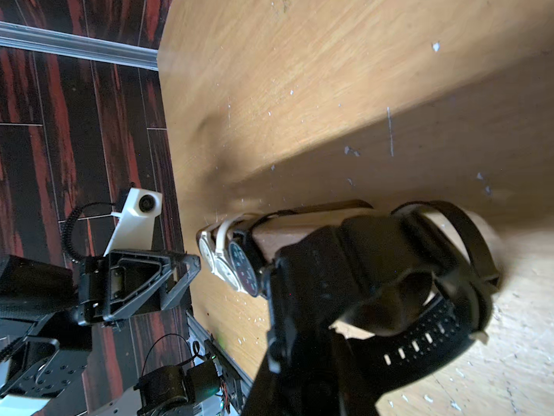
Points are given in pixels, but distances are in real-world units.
How far does the spot at (131, 218) sit from the spot at (55, 34)?
Answer: Roughly 66.1 centimetres in a straight line.
Depth reading at the spot at (118, 399)?
Answer: The depth is 47.5 centimetres.
Tell me the distance from the viewpoint to the spot at (1, 49).
Answer: That's 66.3 centimetres.
